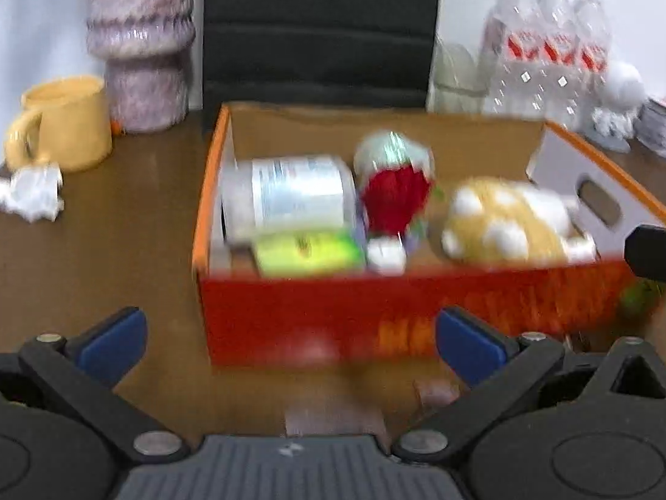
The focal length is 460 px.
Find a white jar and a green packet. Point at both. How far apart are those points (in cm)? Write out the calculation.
White jar: pixel (289, 196), depth ≈ 28.3 cm
Green packet: pixel (310, 251), depth ≈ 29.2 cm
Offset across the image ≈ 3.8 cm
Depth offset = 29.2 − 28.3 = 0.9 cm
Distance = √(offset across the image² + depth offset²) = √(3.8² + 0.9²) = 3.9 cm
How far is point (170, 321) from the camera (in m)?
0.267
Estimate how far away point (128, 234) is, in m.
0.344
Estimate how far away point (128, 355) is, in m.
0.128
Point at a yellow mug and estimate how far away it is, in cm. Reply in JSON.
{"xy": [67, 126], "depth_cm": 41.2}
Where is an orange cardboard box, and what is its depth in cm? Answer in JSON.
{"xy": [392, 321], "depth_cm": 21.9}
